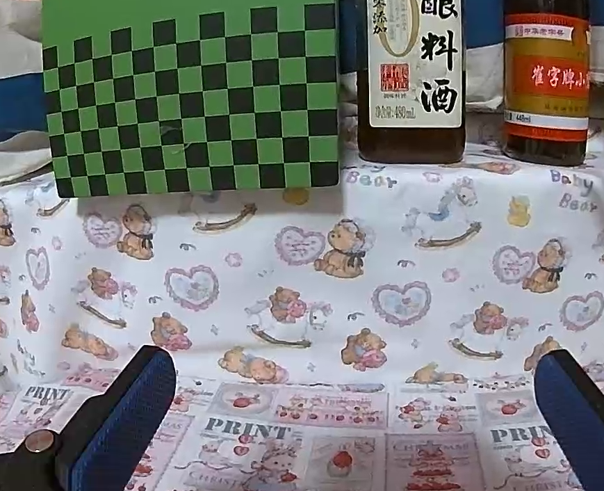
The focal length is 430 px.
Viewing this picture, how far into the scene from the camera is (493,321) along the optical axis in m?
0.255

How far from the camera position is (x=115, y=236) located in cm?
25.8

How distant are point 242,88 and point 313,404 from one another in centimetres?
19.4

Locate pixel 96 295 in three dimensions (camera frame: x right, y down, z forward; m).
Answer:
(-0.146, 0.036, 0.276)

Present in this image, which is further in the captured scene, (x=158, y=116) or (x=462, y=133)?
(x=462, y=133)

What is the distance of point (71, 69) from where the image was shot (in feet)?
0.654

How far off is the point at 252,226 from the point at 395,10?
0.153 metres

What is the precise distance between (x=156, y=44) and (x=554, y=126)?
0.242 metres

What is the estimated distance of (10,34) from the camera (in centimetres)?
24.6

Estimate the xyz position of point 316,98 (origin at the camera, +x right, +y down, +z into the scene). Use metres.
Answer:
(0.006, -0.070, 0.196)

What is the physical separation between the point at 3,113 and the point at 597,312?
47.2 centimetres

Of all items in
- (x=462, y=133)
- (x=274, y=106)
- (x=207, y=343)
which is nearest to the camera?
(x=274, y=106)

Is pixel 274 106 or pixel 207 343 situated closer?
pixel 274 106

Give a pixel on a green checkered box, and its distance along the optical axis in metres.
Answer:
[190, 68], 0.195 metres

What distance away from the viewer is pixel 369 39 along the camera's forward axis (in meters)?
0.231

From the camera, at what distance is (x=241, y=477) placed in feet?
0.678

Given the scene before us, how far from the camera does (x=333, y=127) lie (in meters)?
0.201

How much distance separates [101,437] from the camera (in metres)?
0.071
